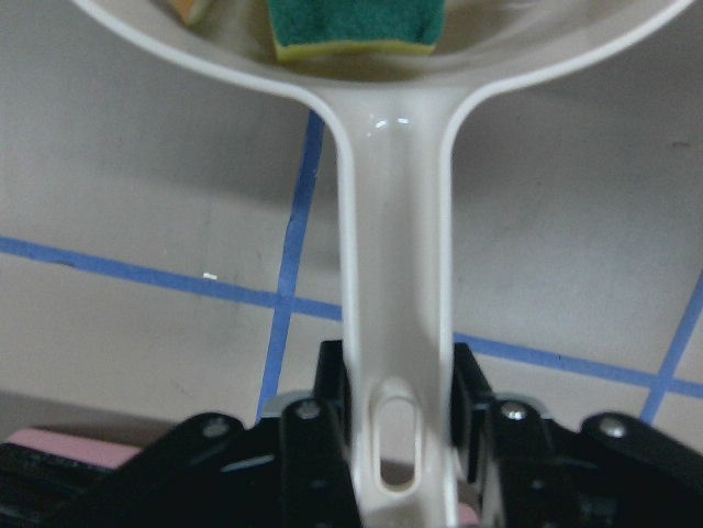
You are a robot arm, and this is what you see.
Depth reading at pixel (215, 36)? Report lengths in inches.
6.6 inches
camera to pixel (386, 355) distance pls
Report lengths in inches.
5.7 inches
Taking pixel (345, 250) as the reference, how far behind it is pixel (158, 92) in depth? Report lengths in inches.
5.3 inches
Need to know the nearer one: pixel (311, 337) or pixel (411, 300).
Pixel (411, 300)
